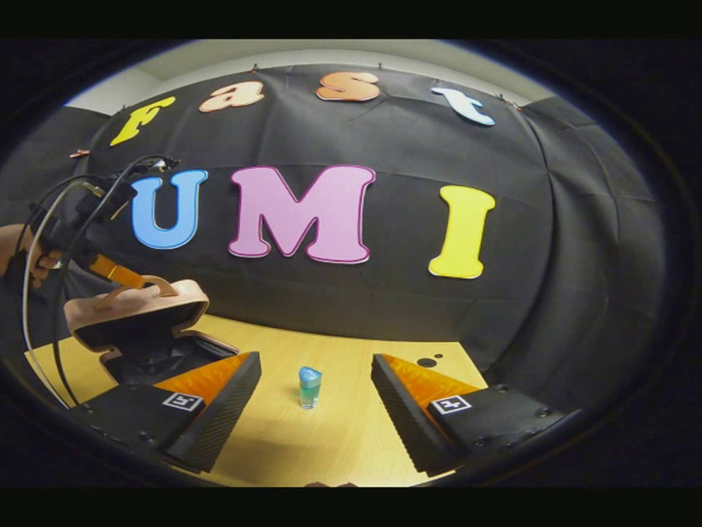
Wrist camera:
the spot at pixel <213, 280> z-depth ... 0.623 meters
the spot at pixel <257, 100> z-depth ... 0.492 meters
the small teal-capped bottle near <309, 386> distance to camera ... 0.332 meters
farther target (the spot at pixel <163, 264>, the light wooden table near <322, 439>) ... The spot at pixel <163, 264>
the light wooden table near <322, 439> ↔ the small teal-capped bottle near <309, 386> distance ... 0.122 meters
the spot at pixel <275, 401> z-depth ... 0.378 meters
